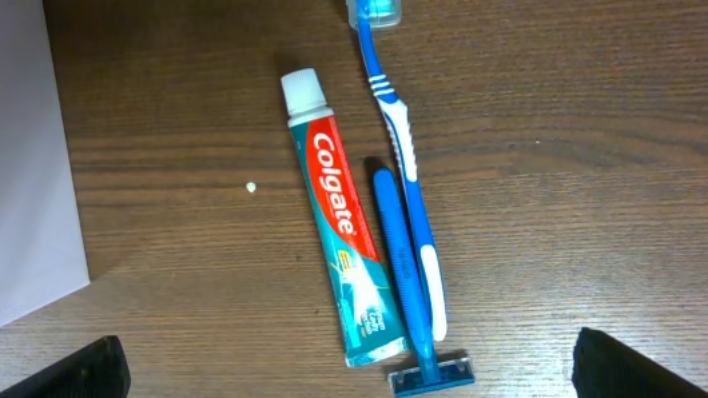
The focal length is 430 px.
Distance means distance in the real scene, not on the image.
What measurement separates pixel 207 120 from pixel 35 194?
0.085 metres

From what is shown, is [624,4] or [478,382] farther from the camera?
[478,382]

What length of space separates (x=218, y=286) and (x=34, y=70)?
0.138 m

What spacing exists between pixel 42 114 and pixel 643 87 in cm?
28.5

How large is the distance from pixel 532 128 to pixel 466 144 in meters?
0.031

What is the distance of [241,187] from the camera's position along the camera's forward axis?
8.59 inches

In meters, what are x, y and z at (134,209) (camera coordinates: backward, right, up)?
(-0.222, -0.116, -0.005)

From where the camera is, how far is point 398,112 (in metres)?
0.199

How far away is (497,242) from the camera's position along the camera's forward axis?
0.216m

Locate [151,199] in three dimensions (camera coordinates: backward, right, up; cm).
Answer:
(-22.1, -10.6, 0.0)

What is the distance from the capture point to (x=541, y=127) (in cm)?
20.9

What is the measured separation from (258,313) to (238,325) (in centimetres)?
1.3

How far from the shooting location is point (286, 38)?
0.685 feet

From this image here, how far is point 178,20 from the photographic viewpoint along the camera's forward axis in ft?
0.689

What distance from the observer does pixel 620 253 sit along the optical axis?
214mm

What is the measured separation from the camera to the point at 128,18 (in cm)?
21.1

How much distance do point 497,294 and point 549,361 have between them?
4.4 centimetres

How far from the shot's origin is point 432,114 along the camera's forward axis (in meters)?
0.210

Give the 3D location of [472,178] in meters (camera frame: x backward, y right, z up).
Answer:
(-0.213, 0.057, 0.010)
